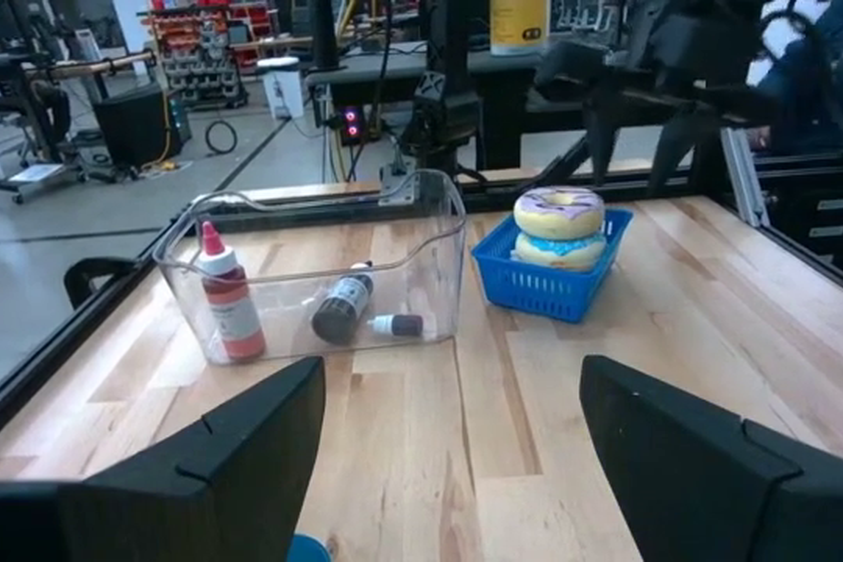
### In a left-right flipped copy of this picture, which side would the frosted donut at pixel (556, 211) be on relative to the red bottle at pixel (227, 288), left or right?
Left

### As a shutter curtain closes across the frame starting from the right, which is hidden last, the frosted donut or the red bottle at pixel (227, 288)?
The red bottle

